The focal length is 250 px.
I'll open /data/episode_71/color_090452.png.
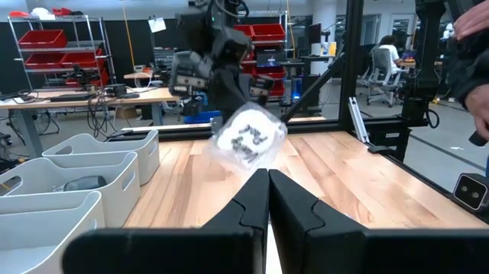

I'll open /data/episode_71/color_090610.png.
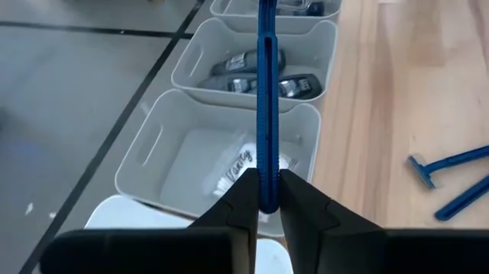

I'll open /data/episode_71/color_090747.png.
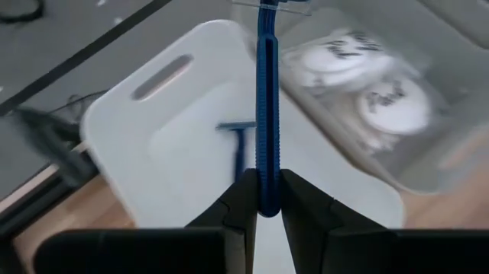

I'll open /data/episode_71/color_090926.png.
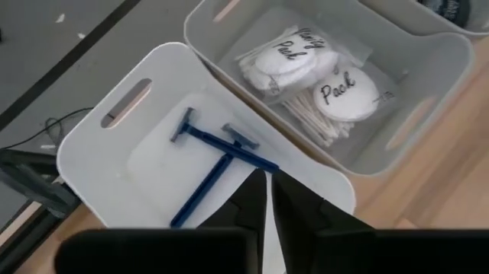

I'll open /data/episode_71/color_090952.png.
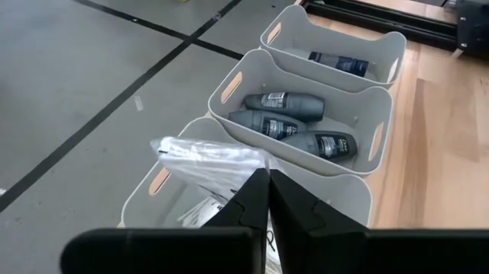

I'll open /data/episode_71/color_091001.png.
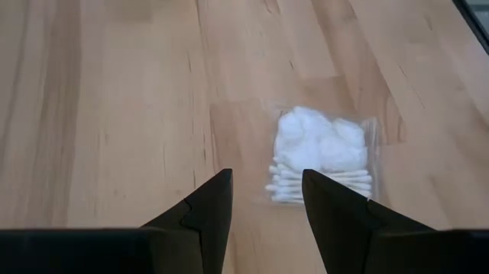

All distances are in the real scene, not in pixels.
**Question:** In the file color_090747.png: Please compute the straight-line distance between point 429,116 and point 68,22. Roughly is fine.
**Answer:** Around 1.7 m.

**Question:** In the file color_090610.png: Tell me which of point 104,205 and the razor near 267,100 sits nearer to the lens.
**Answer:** The razor near 267,100 is closer to the camera.

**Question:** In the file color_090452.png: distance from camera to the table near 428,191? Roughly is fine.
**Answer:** 0.4 m, roughly.

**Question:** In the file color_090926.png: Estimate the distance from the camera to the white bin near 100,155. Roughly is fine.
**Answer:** It's about 0.2 m away.

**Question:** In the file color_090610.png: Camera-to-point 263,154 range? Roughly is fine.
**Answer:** Depth: 0.1 m.

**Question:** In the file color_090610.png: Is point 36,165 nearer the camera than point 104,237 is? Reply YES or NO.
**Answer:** NO

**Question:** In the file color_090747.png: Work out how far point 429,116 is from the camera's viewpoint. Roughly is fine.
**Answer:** Its depth is about 0.2 m.

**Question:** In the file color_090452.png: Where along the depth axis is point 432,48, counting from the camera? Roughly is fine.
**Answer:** 0.7 m.

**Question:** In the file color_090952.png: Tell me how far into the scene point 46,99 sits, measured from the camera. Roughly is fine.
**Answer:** Point 46,99 sits about 1.5 m away.

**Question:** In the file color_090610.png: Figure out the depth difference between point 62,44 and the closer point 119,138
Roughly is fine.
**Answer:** 0.7 m behind.

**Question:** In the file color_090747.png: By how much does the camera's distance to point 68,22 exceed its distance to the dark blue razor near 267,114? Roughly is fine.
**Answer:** Approximately 1.2 m.

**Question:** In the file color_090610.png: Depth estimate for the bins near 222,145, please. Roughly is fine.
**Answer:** Estimated at 0.3 m.

